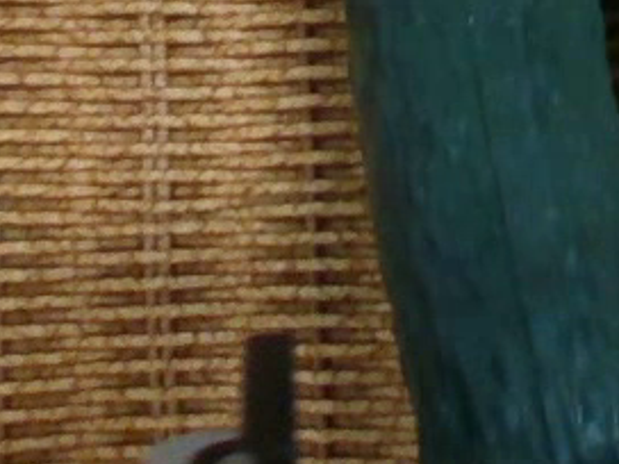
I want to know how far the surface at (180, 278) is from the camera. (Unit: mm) about 242 millimeters
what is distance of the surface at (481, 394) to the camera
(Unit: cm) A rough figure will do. about 18 centimeters
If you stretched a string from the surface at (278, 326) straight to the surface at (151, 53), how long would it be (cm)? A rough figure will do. about 5 centimeters
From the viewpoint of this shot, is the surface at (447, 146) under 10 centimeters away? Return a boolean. false
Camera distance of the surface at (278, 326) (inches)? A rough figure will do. about 9 inches
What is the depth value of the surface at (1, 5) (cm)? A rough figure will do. about 25 centimeters
